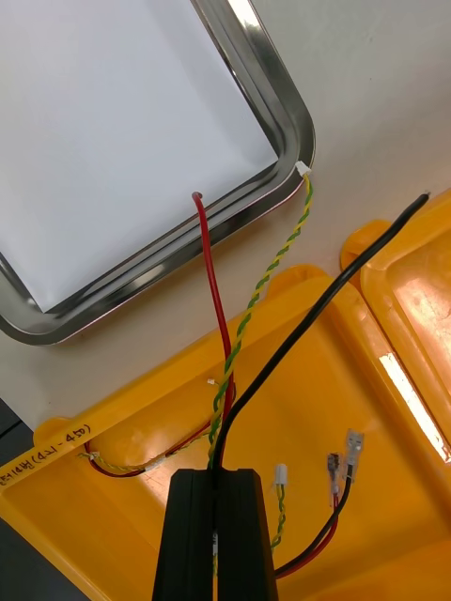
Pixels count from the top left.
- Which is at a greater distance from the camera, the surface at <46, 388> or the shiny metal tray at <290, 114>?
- The surface at <46, 388>.
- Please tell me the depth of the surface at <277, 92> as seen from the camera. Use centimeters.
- 21.8 centimeters.
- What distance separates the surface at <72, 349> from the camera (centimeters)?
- 30.9 centimeters.
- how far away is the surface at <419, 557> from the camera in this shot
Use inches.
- 14.1 inches.
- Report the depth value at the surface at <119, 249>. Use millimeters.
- 276 millimeters.
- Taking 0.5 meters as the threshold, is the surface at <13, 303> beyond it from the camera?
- No.
